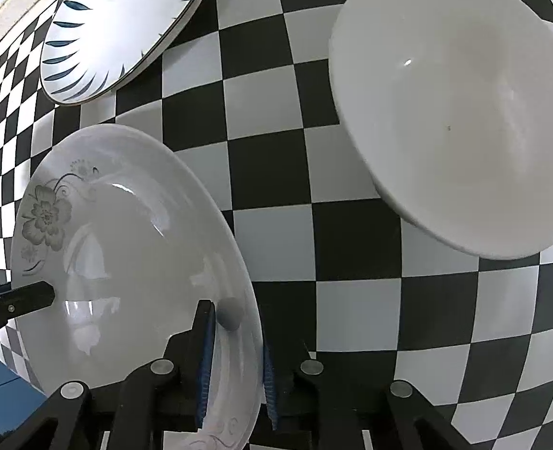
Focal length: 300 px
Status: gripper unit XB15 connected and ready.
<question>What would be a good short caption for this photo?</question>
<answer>Gripper and white dishes on checks</answer>
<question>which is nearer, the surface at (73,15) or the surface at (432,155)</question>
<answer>surface at (432,155)</answer>
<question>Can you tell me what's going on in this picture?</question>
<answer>A black gripper holds the rim of a white plate with a grey floral design, over a black-and-white checkered surface with other white dishes nearby.</answer>
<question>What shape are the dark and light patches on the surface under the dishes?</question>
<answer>They are squares.</answer>
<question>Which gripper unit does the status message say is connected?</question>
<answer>XB15</answer>
